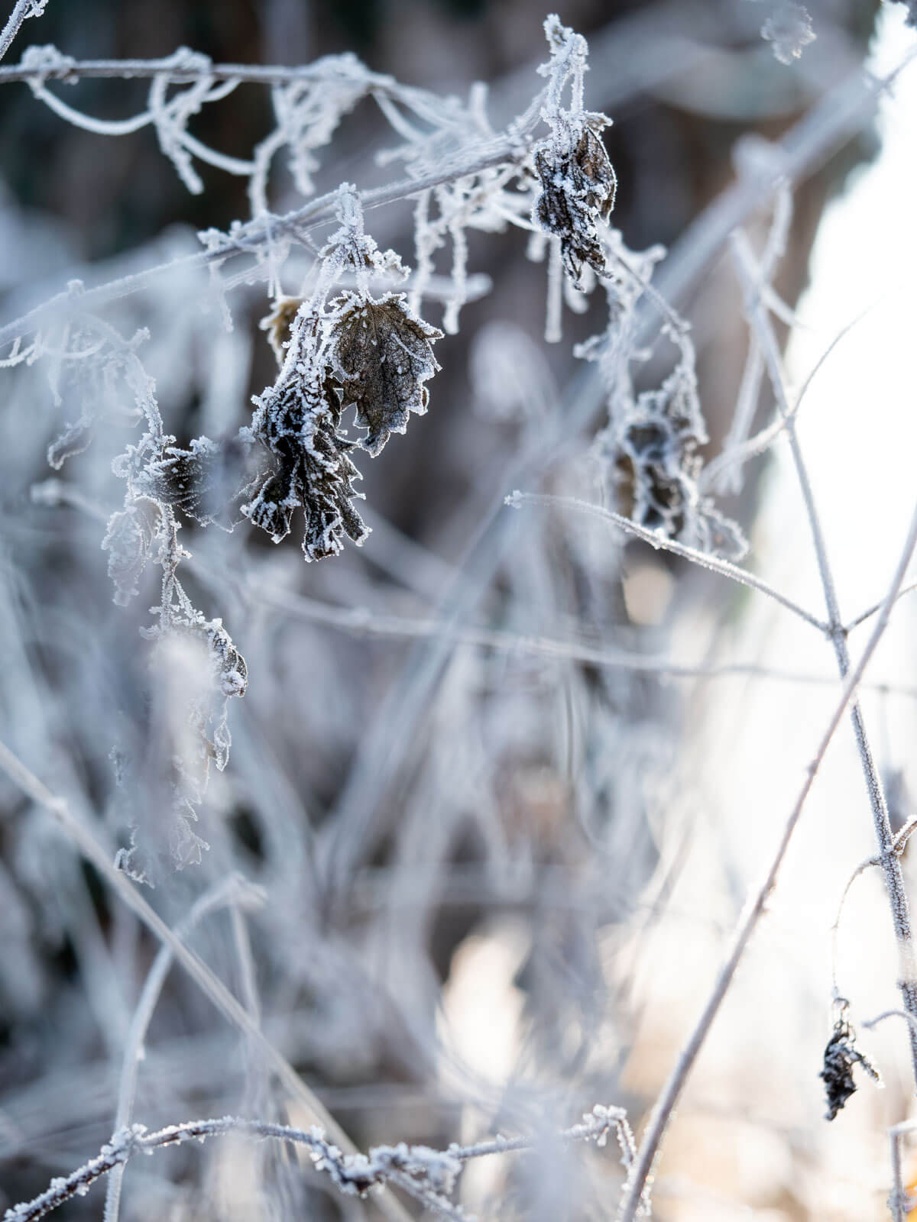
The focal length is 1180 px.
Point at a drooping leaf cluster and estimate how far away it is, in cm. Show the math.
Pixel: (334, 384)
Opposite edges: (305, 553), (356, 201)
Size in pixels = sqrt((356 - 305)**2 + (553 - 201)**2) = 356 px
Real size ~ 7.3 cm
Depth = focal length * real size / size in pixels = 1180 * 7.3 / 356 = 24.2 cm
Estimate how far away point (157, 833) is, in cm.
25.1
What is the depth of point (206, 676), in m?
0.25
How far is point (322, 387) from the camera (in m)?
0.24
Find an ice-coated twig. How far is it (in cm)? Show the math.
Pixel: (668, 545)
Opposite edges: (516, 492), (827, 626)
Size in pixels = sqrt((827 - 516)**2 + (626 - 492)**2) = 339 px
Real size ~ 7.7 cm
Depth = focal length * real size / size in pixels = 1180 * 7.7 / 339 = 26.8 cm
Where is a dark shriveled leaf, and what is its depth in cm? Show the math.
Pixel: (576, 193)
Opposite edges: (576, 282), (587, 119)
Size in pixels = sqrt((587 - 576)**2 + (282 - 119)**2) = 163 px
Real size ~ 3.4 cm
Depth = focal length * real size / size in pixels = 1180 * 3.4 / 163 = 24.6 cm
